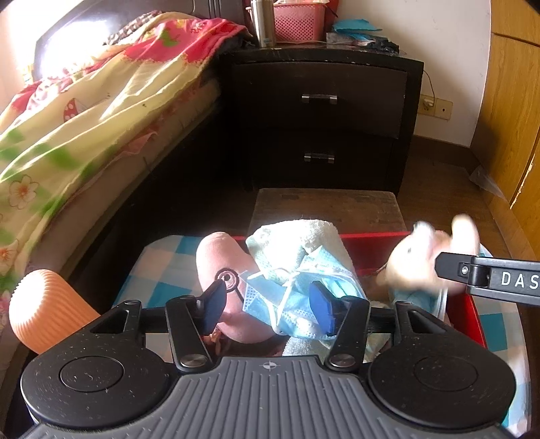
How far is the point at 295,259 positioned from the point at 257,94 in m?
0.566

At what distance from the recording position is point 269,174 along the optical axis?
31.81 inches

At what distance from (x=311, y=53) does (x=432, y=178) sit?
2.365 feet

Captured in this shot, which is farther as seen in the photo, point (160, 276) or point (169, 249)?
point (169, 249)

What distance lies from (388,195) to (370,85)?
0.987ft

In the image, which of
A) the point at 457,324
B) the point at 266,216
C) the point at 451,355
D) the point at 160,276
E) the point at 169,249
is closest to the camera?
the point at 451,355

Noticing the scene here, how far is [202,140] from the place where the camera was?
59.8cm

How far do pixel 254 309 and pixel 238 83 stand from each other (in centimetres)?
62.7

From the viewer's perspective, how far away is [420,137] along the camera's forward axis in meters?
0.925

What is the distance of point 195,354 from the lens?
6.3cm

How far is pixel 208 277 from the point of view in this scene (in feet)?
0.691

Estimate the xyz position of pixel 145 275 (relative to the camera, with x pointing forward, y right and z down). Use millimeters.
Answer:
(339, -184, 69)

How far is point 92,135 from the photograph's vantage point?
295 mm

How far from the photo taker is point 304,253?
0.215 meters

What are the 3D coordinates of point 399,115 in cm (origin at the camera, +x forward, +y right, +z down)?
(55.3, 34.1, -29.6)

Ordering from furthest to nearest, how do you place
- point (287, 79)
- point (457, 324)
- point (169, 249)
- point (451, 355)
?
point (287, 79) > point (169, 249) > point (457, 324) > point (451, 355)

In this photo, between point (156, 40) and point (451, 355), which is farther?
point (156, 40)

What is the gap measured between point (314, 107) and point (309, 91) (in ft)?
0.151

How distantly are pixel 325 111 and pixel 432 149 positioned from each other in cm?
68.4

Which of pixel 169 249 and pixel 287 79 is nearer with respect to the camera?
pixel 169 249

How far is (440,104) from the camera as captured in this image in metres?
0.798

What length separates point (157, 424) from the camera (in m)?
0.037

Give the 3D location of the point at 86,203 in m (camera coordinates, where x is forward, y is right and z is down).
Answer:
(0.288, -0.260, -0.036)
